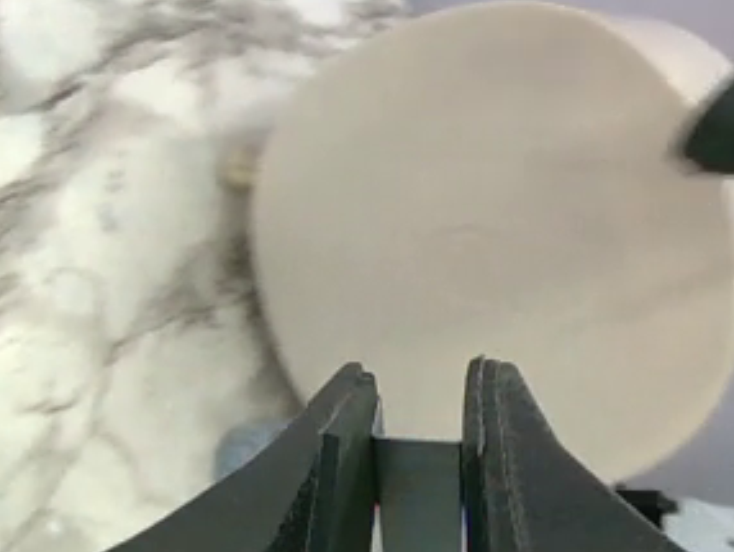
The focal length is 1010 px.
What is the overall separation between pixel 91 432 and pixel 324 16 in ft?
1.139

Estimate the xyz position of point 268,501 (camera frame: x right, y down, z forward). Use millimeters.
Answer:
(-9, 20, 93)

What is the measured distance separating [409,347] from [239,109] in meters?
0.170

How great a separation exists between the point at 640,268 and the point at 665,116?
0.064 metres

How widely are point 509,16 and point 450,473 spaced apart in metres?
0.323

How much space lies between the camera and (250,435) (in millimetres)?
488

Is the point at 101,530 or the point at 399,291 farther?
the point at 399,291

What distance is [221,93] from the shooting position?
0.545 m

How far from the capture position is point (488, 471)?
9.9 centimetres

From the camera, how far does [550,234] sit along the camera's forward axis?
43.2 cm

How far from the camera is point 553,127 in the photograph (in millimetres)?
421

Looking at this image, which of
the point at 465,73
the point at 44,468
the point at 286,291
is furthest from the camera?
the point at 286,291

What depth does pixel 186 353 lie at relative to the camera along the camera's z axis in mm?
477

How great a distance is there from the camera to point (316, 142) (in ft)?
1.572

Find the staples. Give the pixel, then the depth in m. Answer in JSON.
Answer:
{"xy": [419, 514], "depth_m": 0.135}

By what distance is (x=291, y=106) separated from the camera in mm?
483

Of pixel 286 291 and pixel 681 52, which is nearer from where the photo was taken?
pixel 681 52

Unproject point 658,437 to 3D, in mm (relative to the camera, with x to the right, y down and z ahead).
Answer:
(128, 71, 431)
